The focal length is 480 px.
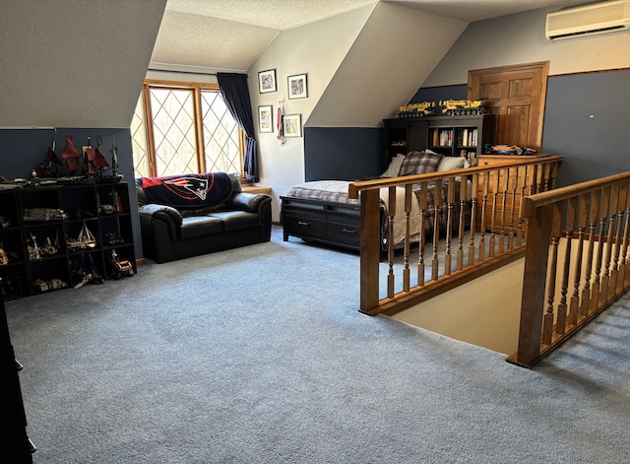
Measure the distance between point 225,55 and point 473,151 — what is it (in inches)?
134

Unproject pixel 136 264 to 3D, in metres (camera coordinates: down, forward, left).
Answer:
(0.31, 4.57, 1.72)

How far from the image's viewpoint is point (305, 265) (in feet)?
14.8

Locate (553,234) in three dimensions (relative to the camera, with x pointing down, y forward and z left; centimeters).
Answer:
(2, 248, -124)

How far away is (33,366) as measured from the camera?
2607 millimetres

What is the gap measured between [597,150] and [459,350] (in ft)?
12.3

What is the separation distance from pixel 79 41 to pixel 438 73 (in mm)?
4601

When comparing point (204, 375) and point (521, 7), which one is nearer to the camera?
point (204, 375)

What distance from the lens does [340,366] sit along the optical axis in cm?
252

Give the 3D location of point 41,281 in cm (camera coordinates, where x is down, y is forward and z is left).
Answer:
(41, 397, 228)

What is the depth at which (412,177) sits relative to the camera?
3.18m

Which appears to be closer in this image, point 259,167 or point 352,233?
point 352,233

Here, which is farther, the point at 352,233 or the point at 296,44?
the point at 296,44

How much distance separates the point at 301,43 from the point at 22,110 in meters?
3.28

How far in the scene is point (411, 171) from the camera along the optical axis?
6113mm

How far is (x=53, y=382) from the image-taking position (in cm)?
244

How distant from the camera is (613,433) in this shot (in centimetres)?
192

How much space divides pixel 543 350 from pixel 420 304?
1018 millimetres

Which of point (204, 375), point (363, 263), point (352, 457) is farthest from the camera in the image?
point (363, 263)

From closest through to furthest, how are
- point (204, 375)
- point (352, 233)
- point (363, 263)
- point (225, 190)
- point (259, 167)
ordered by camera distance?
point (204, 375) → point (363, 263) → point (352, 233) → point (225, 190) → point (259, 167)

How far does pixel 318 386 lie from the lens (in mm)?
2328

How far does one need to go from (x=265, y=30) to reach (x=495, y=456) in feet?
17.9

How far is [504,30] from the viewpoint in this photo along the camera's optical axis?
576 cm
